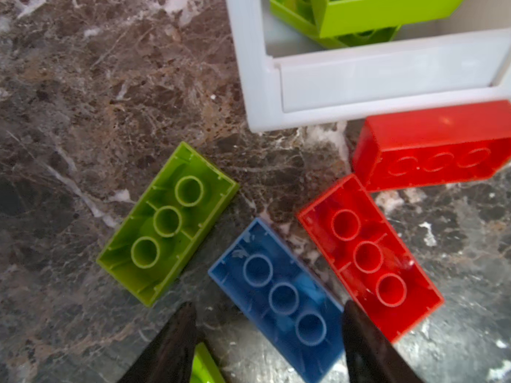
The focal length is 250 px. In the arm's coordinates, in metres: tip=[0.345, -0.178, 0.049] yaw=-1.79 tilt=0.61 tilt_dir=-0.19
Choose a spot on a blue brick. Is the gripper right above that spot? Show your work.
Blue brick: pixel (262, 276)
Going straight down, the gripper lands at: (265, 300)
Gap right in the image ≈ -0.001 m
Gap up in the image ≈ 0.010 m
Image right, in the arm's axes = (cos(yaw), sin(yaw)) = (cos(-1.79), sin(-1.79)) = (-0.217, -0.976)
Image up, in the arm's axes = (-sin(yaw), cos(yaw)) = (0.976, -0.217)
Move = gap right * image right + gap up * image up = -0.001 * (-0.217, -0.976) + 0.010 * (0.976, -0.217) = (0.010, -0.001) m
Goal = tip + move = (0.345, -0.178) + (0.010, -0.001) = (0.355, -0.179) m
Length of the move = sqrt(0.010^2 + (-0.001)^2) = 0.010 m
Lined up (within 0.02 m)? 0.010 < 0.02, so yes
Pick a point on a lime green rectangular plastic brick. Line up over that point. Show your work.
Lime green rectangular plastic brick: pixel (147, 253)
Going straight down, the gripper lands at: (265, 300)
Gap right in the image ≈ -0.055 m
Gap up in the image ≈ 0.018 m
Image right, in the arm's axes = (cos(yaw), sin(yaw)) = (cos(-1.79), sin(-1.79)) = (-0.217, -0.976)
Image up, in the arm's axes = (-sin(yaw), cos(yaw)) = (0.976, -0.217)
Move = gap right * image right + gap up * image up = -0.055 * (-0.217, -0.976) + 0.018 * (0.976, -0.217) = (0.030, 0.050) m
Goal = tip + move = (0.345, -0.178) + (0.030, 0.050) = (0.375, -0.128) m
Length of the move = sqrt(0.030^2 + 0.050^2) = 0.058 m
Lined up already (within 0.02 m)? 0.058 >= 0.02, so no
